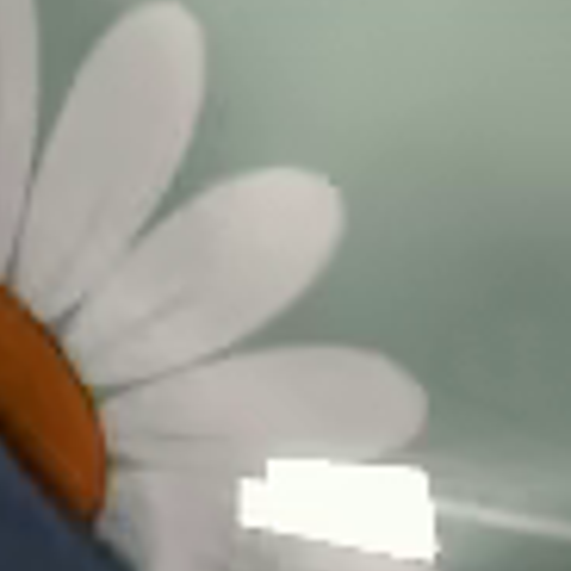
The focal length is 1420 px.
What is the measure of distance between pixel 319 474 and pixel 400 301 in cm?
2.6

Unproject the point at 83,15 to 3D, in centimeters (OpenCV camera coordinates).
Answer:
(-2.1, -2.8, 14.8)

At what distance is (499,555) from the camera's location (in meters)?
0.15

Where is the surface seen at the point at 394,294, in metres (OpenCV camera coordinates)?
(0.010, 0.001, 0.141)

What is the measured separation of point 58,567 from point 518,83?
0.09 meters

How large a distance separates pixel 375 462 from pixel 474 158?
0.04 meters

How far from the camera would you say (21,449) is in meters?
0.17

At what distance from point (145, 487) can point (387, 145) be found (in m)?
0.06

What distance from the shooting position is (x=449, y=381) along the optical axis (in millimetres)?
143

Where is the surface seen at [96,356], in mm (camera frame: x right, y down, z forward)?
(-22, 8, 167)

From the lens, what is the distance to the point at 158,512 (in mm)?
174

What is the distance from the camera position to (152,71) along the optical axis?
0.15 meters

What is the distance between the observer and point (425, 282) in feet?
0.46

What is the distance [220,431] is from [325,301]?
0.02 meters

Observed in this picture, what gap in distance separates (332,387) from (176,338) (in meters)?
0.02

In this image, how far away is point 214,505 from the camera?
16.8 centimetres

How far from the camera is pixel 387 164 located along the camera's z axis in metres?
0.14

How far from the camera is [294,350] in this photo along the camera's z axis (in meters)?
0.15
